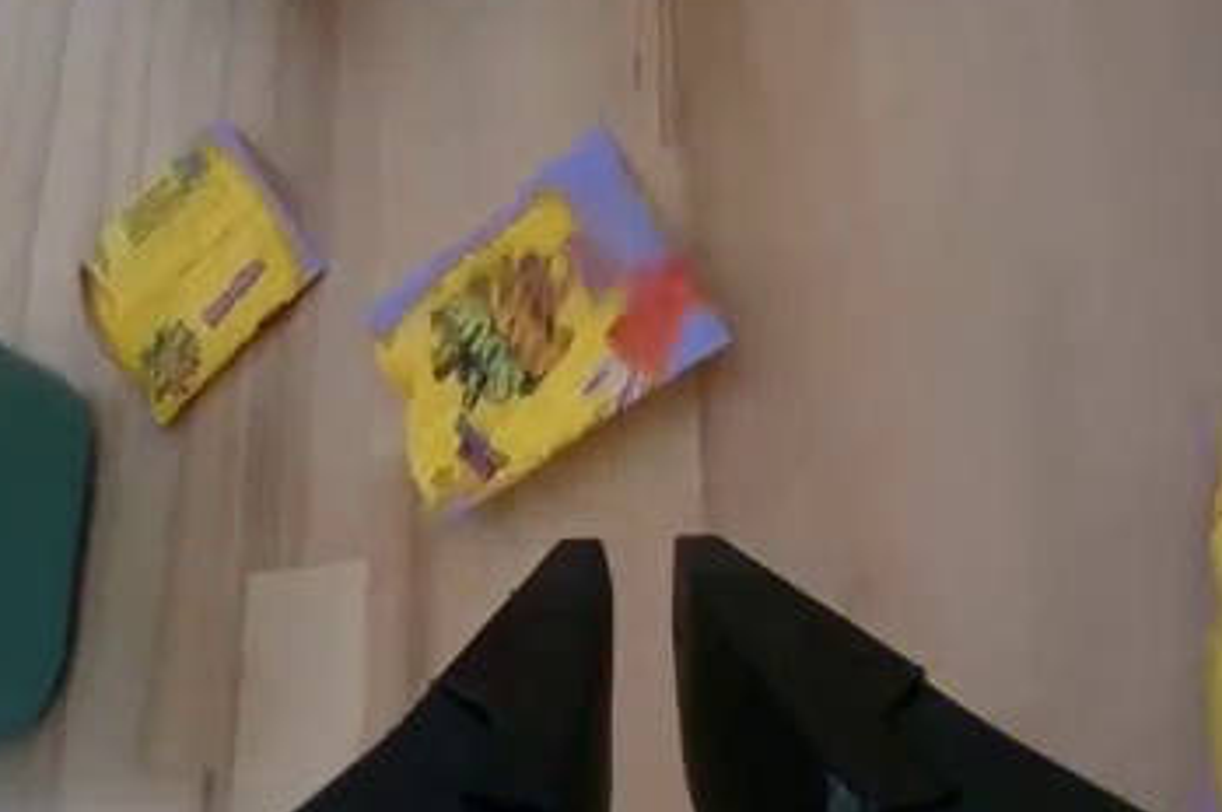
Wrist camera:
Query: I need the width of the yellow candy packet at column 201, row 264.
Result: About 7.3 centimetres.
